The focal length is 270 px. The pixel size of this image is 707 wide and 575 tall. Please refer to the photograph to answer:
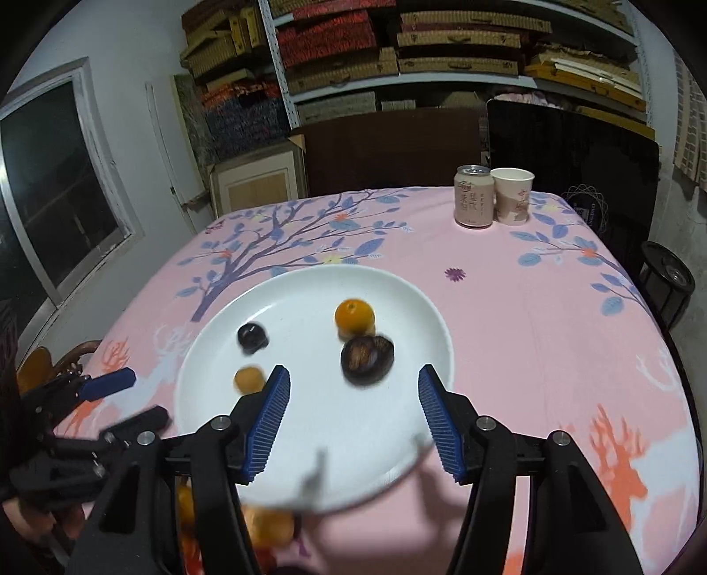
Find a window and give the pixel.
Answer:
(53, 194)

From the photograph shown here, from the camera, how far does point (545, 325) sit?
23.1 cm

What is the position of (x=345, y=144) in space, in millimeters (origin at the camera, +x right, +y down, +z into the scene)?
(-48, -740, 1129)

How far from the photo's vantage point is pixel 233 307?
29.5 cm

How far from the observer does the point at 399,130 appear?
3.383 ft

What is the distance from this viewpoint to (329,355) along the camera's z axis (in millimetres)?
254

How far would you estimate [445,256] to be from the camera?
0.35 metres

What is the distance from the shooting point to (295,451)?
0.19 meters

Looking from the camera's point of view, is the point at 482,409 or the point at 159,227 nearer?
the point at 482,409

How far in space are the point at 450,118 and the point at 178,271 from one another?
116.1cm

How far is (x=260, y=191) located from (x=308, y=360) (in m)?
1.32

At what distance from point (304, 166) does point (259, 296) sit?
1129 millimetres

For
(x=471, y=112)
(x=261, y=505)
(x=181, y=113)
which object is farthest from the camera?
(x=181, y=113)

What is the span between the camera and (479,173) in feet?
1.13

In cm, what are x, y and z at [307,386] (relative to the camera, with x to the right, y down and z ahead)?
(-4.3, 7.6, 23.3)

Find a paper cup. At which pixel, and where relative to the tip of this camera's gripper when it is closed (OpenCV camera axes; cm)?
(512, 194), offset (24.0, -20.0, 21.4)

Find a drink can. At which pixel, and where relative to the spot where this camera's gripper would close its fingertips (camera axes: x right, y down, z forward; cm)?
(474, 195), offset (17.6, -19.4, 22.7)

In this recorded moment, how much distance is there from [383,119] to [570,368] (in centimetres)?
121.0

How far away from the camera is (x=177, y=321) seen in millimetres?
348

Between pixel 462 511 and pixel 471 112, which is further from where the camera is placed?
pixel 471 112
